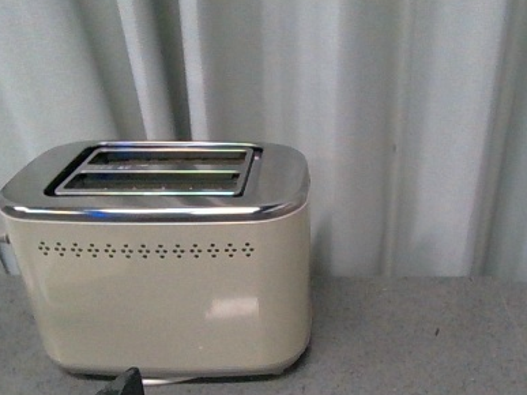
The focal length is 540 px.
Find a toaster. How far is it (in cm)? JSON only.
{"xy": [164, 251], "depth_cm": 42.0}
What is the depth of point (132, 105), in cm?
58.9
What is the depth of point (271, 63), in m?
0.604
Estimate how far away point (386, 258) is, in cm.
70.7
